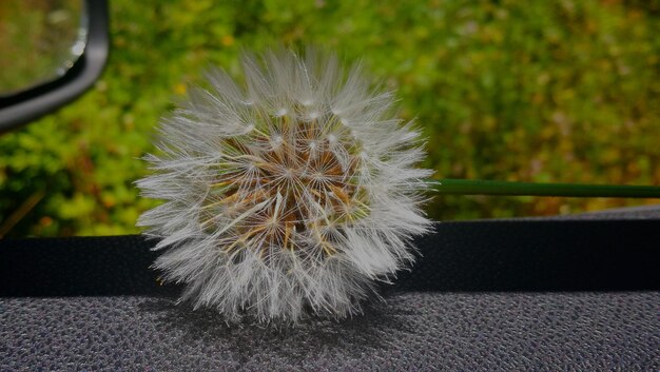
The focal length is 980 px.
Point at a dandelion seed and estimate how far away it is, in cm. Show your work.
Pixel: (285, 190)
Edge pixels: (156, 247), (418, 137)
Apparent size = √((418 - 156)² + (247 - 137)²) = 284 px
Physical size ≈ 4.5 cm
Distance = focal length · physical size / apparent size = 980 · 4.5 / 284 = 15.5 cm
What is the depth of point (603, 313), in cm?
16.2
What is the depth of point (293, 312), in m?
0.151
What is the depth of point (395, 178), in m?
0.158
